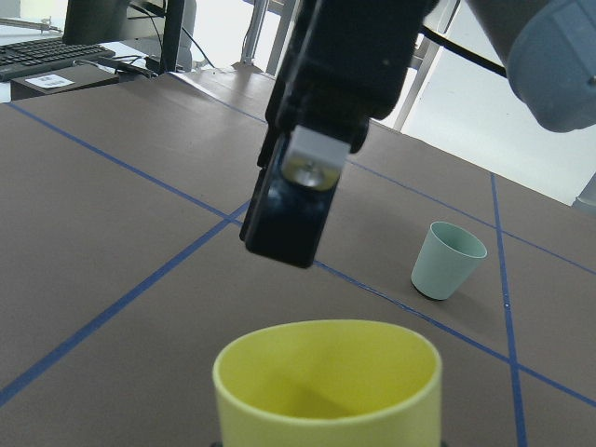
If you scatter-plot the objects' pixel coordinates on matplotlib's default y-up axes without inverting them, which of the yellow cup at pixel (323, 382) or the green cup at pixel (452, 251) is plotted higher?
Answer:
the yellow cup
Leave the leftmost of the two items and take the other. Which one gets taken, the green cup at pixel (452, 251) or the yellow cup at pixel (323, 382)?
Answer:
the green cup
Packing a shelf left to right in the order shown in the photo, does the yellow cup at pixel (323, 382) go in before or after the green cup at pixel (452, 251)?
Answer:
before
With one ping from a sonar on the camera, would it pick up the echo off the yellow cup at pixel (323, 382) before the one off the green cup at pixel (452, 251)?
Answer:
yes
